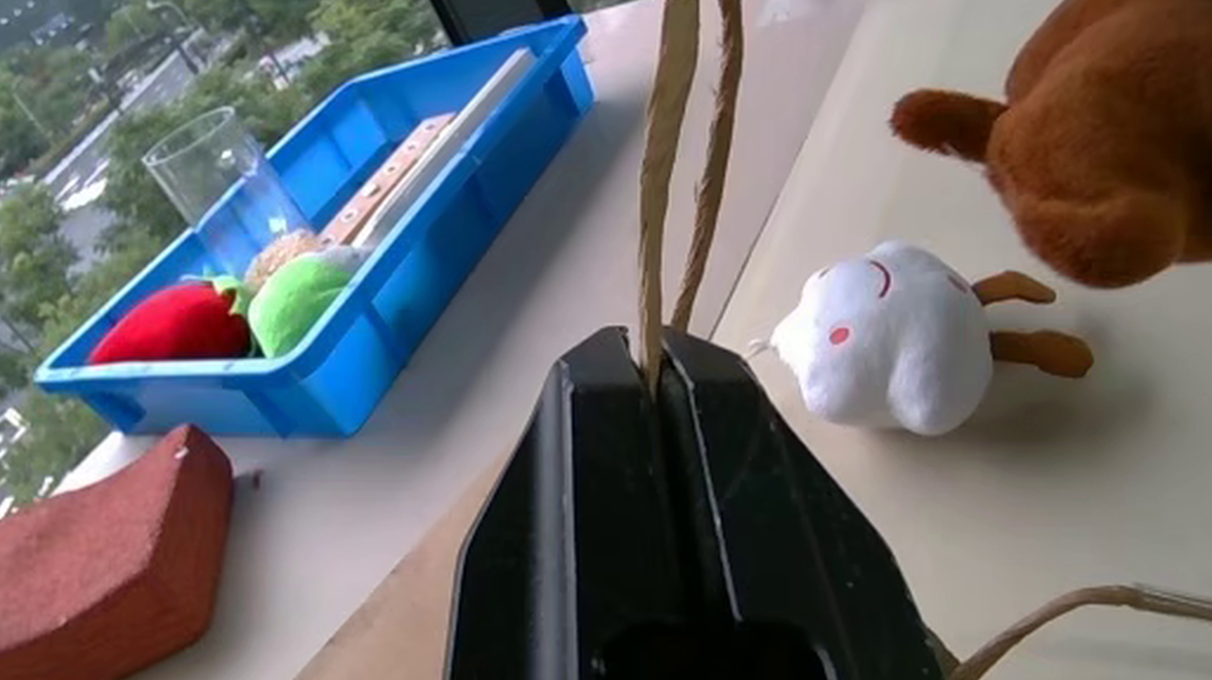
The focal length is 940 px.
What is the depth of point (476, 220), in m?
0.542
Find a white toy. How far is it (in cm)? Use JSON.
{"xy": [903, 334], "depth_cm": 29.1}
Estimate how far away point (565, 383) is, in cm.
7.8
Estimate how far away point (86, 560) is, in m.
0.411
